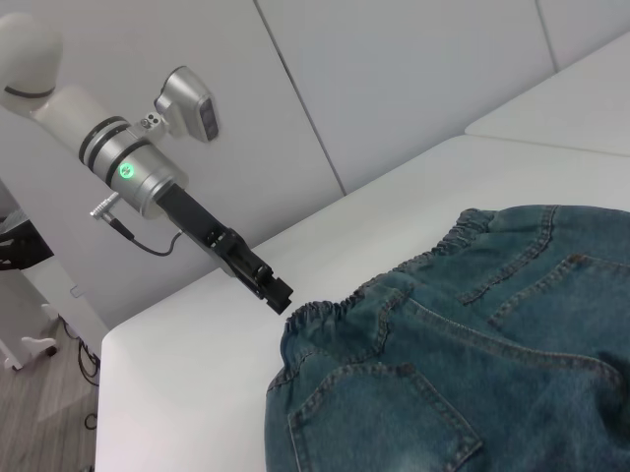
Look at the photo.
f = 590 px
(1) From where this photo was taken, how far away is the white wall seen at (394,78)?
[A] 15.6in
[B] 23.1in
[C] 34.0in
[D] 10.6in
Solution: C
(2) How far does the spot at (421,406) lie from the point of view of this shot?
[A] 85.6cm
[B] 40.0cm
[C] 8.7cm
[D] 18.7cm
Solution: B
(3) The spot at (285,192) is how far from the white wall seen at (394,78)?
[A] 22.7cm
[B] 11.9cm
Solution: A
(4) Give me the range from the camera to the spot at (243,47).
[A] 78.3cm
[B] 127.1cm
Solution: A
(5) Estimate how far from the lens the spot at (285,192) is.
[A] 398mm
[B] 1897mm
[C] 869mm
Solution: C
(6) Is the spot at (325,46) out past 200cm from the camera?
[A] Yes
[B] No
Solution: B
